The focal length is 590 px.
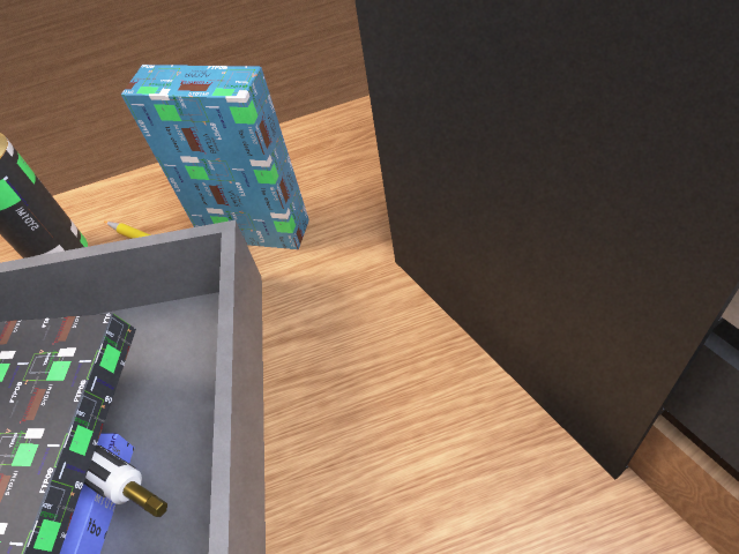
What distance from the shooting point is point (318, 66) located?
7.711ft

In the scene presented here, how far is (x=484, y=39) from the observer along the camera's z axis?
25.3 centimetres

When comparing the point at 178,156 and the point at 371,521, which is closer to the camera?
the point at 371,521

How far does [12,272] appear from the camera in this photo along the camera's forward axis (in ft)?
1.518

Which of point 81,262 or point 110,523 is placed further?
point 81,262

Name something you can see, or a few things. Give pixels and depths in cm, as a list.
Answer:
- screwdriver (120, 483): 36.3 cm
- box (221, 148): 44.8 cm

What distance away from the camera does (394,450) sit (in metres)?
0.413

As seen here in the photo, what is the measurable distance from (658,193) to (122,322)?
34.0 cm

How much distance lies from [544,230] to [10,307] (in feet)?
1.438

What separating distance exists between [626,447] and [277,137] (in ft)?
1.070

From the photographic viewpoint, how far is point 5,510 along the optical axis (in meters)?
0.344

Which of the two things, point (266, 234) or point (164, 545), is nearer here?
point (164, 545)

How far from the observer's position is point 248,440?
39.0 centimetres

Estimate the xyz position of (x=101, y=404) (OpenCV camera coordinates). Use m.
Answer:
(-0.174, 0.083, 0.384)

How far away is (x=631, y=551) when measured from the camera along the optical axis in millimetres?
357

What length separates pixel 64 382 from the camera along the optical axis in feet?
1.249

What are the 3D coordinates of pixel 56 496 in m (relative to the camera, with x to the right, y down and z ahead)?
(-0.183, 0.129, 0.347)

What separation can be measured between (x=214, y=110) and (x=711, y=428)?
1.180ft
